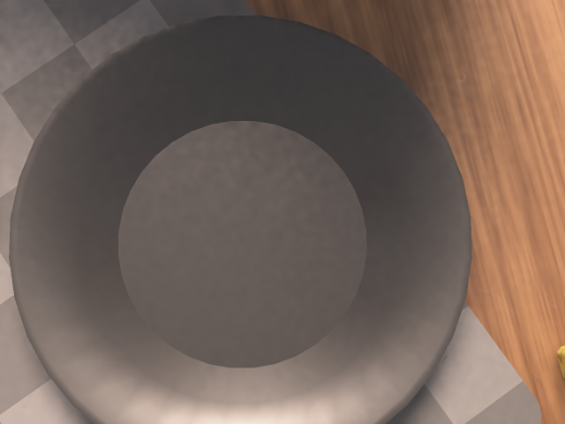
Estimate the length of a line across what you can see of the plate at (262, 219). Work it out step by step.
Real size ~ 16.2 cm
Edges: (11, 219), (470, 219)
Size in the image = 470 - 11 = 459 px
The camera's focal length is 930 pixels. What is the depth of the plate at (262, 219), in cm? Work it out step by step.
Depth = focal length * real size / size in the image = 930 * 16.2 / 459 = 32.8 cm
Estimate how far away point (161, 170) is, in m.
0.346
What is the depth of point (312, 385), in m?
0.331
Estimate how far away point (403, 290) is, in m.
0.334
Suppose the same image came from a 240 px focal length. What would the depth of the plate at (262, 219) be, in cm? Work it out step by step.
Depth = focal length * real size / size in the image = 240 * 16.2 / 459 = 8.5 cm
